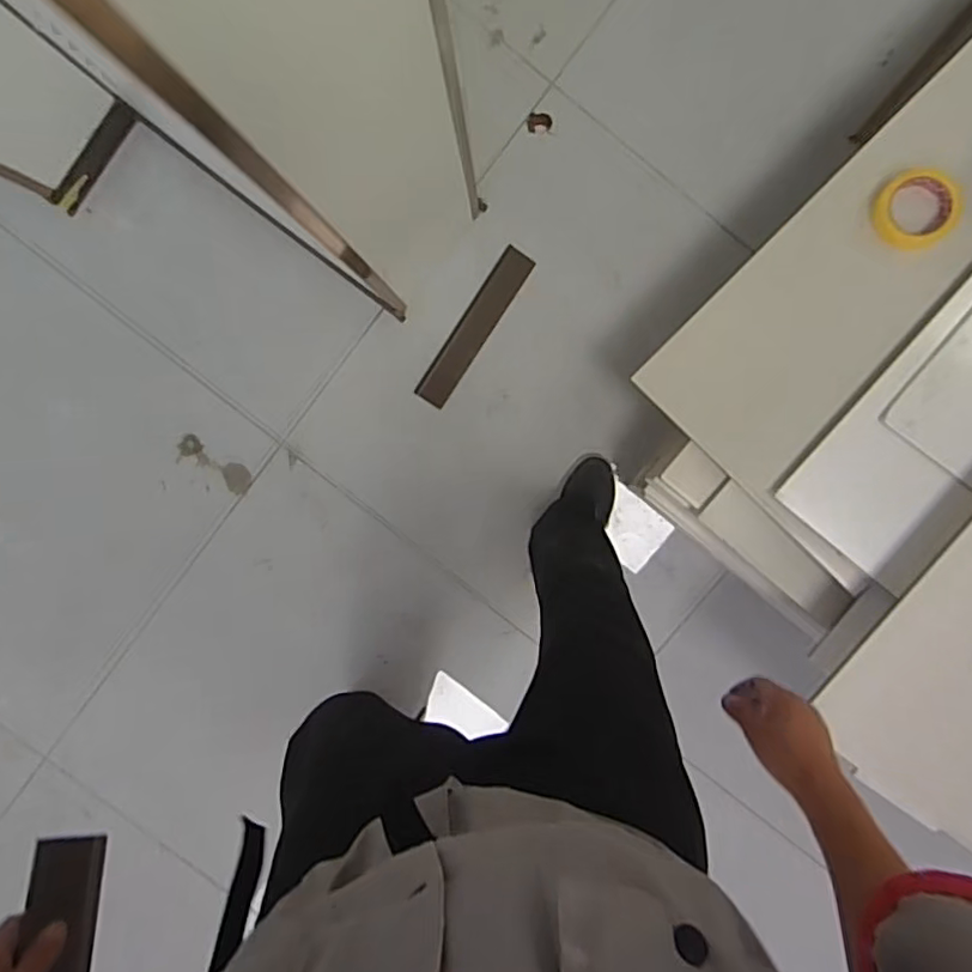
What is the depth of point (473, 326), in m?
1.204
